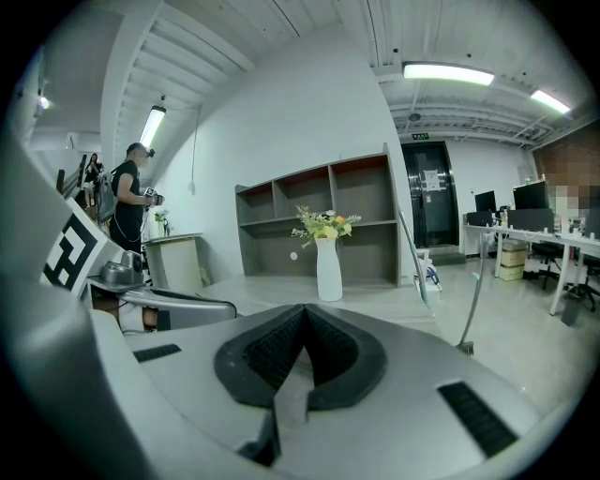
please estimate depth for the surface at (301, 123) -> Roughly 74.3 cm from the viewpoint.
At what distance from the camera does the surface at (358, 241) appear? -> It's about 68.3 cm away.
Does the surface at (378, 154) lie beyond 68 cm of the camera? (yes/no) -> No.
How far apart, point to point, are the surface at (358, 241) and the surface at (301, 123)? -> That's roughly 78.8 cm.
